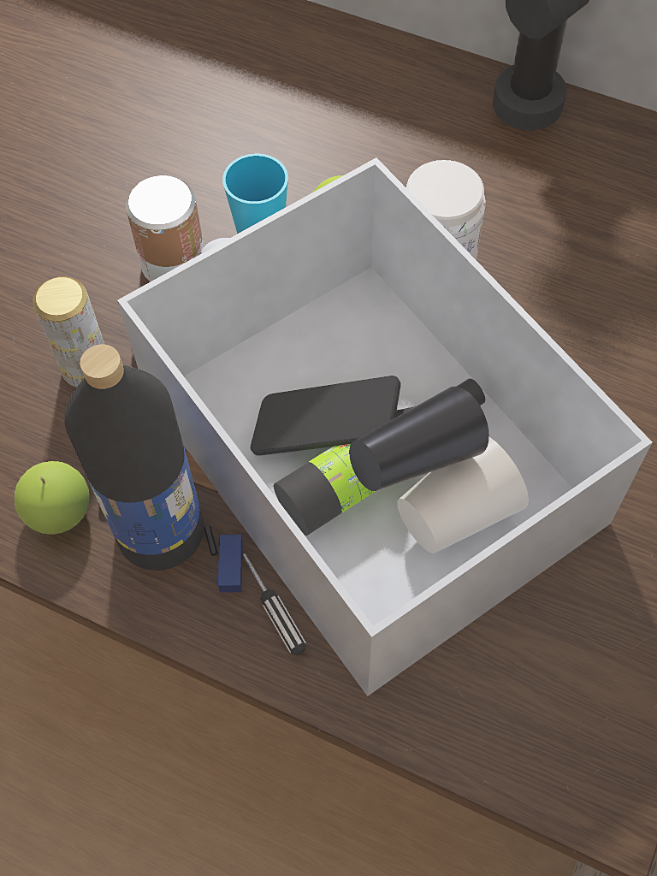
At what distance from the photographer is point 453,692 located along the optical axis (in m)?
1.025

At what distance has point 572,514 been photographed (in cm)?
97.8

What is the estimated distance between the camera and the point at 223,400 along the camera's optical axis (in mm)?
1175

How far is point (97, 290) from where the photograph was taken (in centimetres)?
124.9

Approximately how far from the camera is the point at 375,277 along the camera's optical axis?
1.250 metres

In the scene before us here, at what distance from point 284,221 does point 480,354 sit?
24.1 centimetres

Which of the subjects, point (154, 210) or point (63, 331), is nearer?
point (63, 331)

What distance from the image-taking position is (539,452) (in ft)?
3.744

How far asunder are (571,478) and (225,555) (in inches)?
13.88

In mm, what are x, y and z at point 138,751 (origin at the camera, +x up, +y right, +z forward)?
(-509, -309, 1802)

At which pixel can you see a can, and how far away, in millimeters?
(163,224), 1154 millimeters

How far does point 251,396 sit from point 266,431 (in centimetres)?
5.9

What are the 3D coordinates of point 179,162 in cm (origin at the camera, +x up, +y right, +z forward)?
(33.3, -18.0, 134.0)

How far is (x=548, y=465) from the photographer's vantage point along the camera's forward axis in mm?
1133

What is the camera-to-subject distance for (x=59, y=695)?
1847 millimetres

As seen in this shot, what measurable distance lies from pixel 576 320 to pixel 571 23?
0.376 m

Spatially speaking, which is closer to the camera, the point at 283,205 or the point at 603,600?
the point at 603,600
